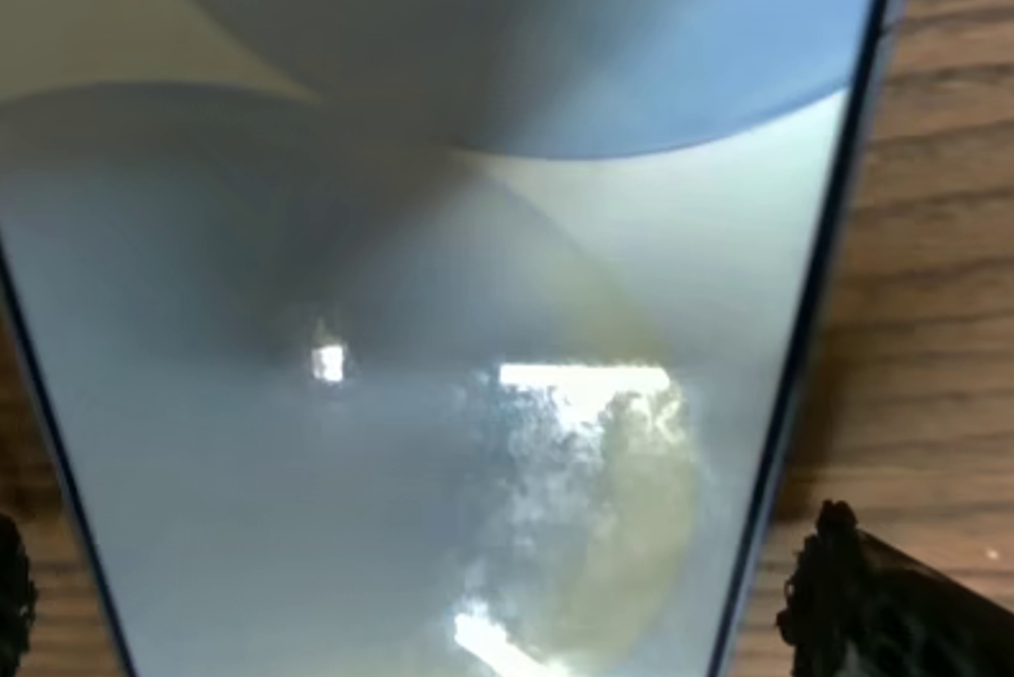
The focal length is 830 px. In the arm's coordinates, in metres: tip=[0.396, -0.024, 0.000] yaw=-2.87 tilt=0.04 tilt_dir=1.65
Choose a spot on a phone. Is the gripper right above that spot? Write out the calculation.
Phone: at (409, 116)
Spot straight below the gripper: (418, 536)
Offset right in the image ~ -0.001 m
Offset up in the image ~ 0.052 m
Image right, in the arm's axes = (cos(yaw), sin(yaw)) = (cos(-2.87), sin(-2.87)) = (-0.963, -0.268)
Image up, in the arm's axes = (-sin(yaw), cos(yaw)) = (0.268, -0.963)
Move = offset right * image right + offset up * image up = -0.001 * (-0.963, -0.268) + 0.052 * (0.268, -0.963) = (0.015, -0.050) m
Goal = tip + move = (0.396, -0.024) + (0.015, -0.050) = (0.411, -0.074) m
Distance to move = sqrt(0.015**2 + (-0.050)**2) = 0.052 m
Lined up (within 0.02 m)? 0.052 >= 0.02, so no
